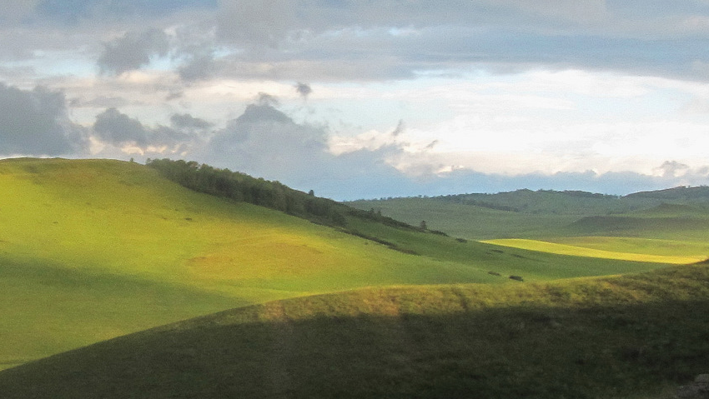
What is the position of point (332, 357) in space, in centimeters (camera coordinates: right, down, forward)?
(-118, 713, 3742)

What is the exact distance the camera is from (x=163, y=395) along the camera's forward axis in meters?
34.8

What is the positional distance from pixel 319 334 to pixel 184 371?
6.88m

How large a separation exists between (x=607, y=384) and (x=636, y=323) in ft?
18.2

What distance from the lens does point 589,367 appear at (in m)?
36.0

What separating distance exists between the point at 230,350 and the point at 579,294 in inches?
697

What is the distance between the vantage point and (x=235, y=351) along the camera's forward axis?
38.7m

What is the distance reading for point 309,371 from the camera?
36.1m

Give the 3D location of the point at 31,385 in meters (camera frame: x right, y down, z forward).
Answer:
(-15.54, 8.98, 37.78)

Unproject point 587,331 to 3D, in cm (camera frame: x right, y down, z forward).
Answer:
(1014, 592, 3912)

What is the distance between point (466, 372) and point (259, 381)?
8715mm

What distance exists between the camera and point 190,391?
34.9 metres

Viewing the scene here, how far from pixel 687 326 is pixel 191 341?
22445mm

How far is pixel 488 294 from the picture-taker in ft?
144

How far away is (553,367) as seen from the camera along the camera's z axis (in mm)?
36075

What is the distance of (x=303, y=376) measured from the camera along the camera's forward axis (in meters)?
35.7

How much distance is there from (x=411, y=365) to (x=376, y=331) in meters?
3.93

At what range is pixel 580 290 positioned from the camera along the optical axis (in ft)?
145
